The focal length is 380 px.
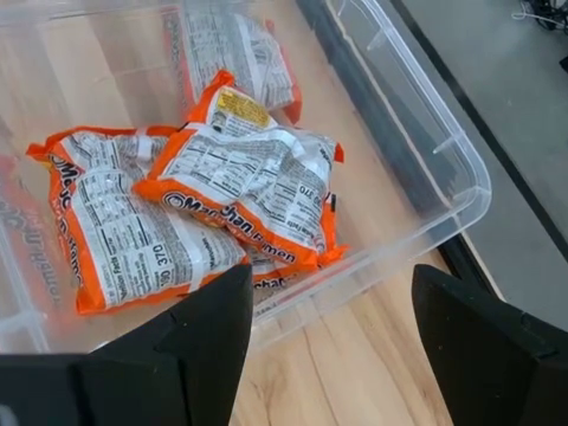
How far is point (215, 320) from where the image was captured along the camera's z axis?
0.07 m

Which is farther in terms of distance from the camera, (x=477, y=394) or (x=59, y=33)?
(x=59, y=33)

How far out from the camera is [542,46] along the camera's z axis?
2.45m

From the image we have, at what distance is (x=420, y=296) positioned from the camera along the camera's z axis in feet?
0.33

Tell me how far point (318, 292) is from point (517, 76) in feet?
8.51

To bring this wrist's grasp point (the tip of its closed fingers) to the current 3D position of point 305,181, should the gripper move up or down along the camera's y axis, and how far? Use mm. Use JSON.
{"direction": "up", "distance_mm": 40}

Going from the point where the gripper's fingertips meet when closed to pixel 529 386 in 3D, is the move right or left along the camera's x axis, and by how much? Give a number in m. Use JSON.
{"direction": "right", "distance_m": 0.025}

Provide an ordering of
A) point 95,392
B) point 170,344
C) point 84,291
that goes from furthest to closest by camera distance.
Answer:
point 84,291 → point 170,344 → point 95,392

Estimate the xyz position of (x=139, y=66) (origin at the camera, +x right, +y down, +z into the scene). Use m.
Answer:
(-0.136, -0.138, 0.370)

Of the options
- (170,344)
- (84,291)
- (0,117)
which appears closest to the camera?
(170,344)

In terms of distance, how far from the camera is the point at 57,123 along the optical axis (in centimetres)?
32.6

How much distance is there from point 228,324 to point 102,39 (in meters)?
0.38

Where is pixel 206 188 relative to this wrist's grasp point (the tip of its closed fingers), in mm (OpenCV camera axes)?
(-59, -33, 121)

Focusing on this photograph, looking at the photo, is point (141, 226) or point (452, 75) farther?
point (452, 75)

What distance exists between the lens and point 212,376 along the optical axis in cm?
7.3

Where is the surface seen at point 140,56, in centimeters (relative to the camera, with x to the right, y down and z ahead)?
(-13.7, -15.0, 37.6)

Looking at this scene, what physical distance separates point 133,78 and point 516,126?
2.19m

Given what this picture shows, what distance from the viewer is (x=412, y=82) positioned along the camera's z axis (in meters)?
0.25

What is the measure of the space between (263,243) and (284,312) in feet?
0.27

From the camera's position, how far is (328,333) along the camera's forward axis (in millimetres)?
320

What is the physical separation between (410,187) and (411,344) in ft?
0.52

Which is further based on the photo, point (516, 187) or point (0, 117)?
point (516, 187)

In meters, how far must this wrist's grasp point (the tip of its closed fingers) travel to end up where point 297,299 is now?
0.08

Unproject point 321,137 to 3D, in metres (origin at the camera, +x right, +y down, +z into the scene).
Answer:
(0.028, -0.056, 0.291)

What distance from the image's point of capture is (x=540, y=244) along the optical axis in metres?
1.72

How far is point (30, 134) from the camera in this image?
1.038 ft

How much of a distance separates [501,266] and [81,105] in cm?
170.4
